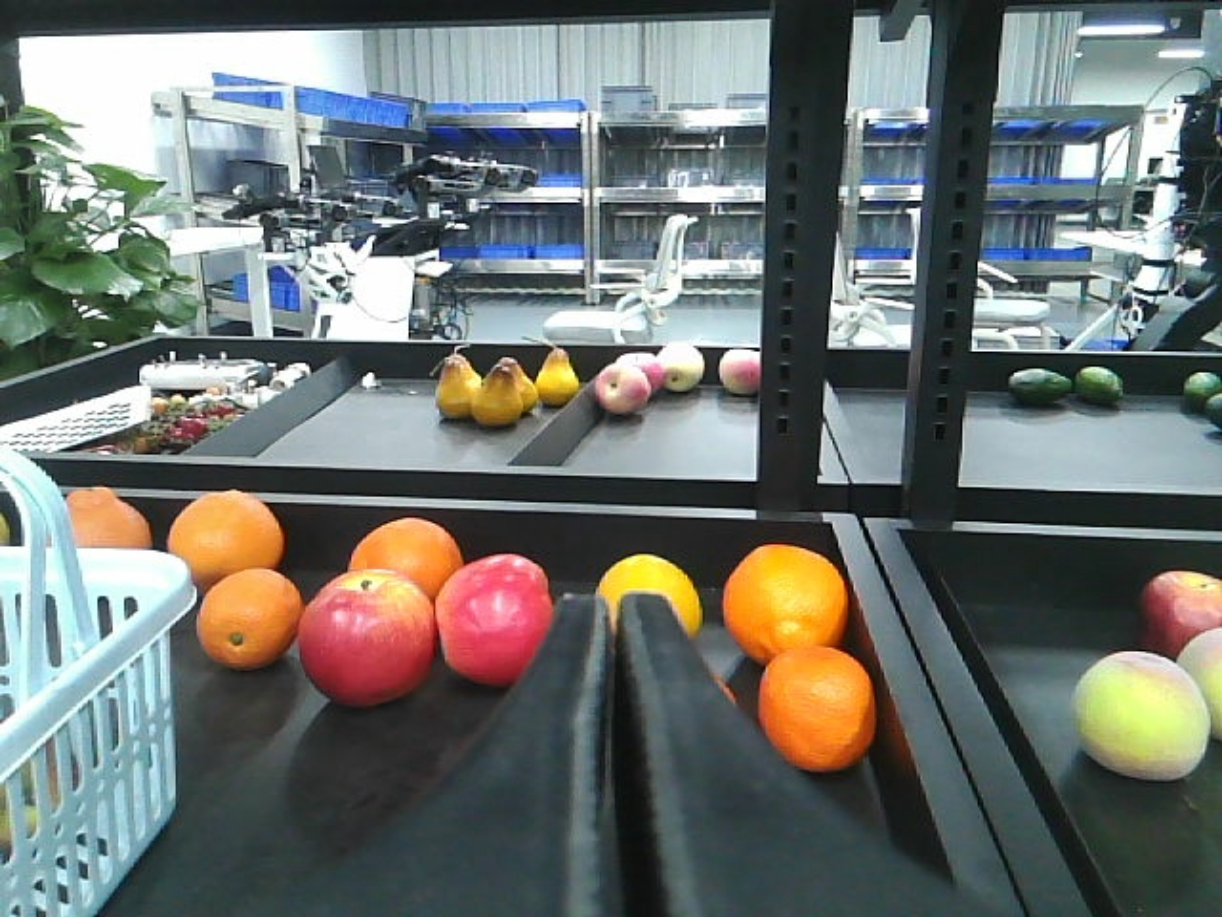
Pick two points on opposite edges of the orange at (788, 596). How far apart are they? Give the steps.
Physical size ~ 9.2 cm
Edge pixels: (724, 613), (845, 583)
Apparent size = sqrt((845 - 724)**2 + (613 - 583)**2) = 125 px
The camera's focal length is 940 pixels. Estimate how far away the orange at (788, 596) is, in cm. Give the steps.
Depth = focal length * physical size / apparent size = 940 * 9.2 / 125 = 69.2 cm
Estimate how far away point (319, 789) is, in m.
0.58
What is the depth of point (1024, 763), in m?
0.54
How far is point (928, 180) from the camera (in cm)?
77.7
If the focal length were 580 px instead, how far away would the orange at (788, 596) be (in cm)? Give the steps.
Depth = focal length * physical size / apparent size = 580 * 9.2 / 125 = 42.7 cm
